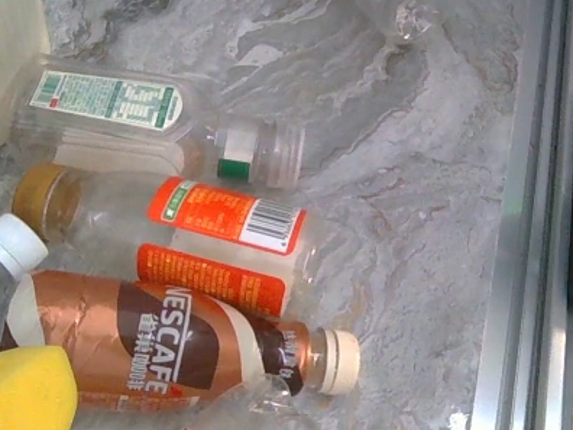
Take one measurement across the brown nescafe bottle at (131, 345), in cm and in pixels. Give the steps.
True size: about 16.2 cm
Edge pixels: (3, 328), (358, 375)
Size in pixels = sqrt((358 - 3)^2 + (375 - 328)^2) = 358 px
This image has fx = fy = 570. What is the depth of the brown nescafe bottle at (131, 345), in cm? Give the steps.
Distance = focal length * true size / size in pixels = 570 * 16.2 / 358 = 25.8 cm
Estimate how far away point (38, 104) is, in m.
0.300
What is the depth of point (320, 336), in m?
0.289
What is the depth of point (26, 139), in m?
0.323
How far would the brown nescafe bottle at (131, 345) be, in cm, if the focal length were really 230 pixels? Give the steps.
Distance = focal length * true size / size in pixels = 230 * 16.2 / 358 = 10.4 cm
